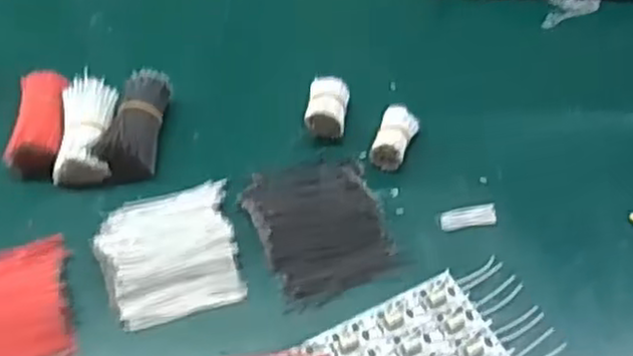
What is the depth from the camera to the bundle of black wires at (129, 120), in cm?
60.2
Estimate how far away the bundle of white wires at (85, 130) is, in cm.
59.8
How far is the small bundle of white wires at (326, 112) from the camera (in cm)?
61.8
